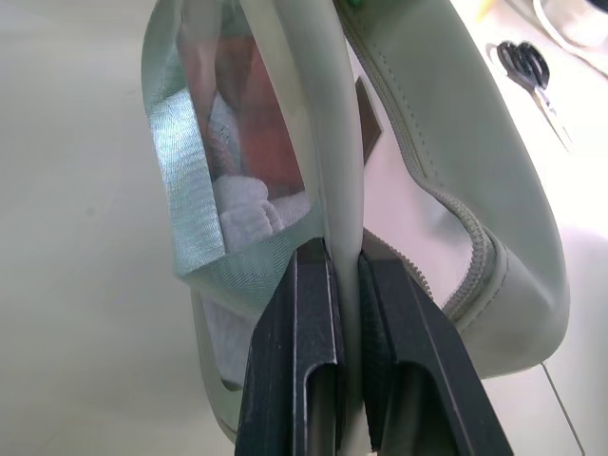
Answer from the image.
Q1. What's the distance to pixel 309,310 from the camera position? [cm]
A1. It's 6.5 centimeters away.

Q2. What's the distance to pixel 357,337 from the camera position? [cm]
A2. It's 7.2 centimeters away.

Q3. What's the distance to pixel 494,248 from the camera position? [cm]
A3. It's 8.7 centimeters away.

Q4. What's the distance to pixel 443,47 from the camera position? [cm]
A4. It's 12.0 centimeters away.

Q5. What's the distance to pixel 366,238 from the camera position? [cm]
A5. It's 8.1 centimeters away.

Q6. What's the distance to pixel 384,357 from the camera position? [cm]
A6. It's 6.1 centimeters away.

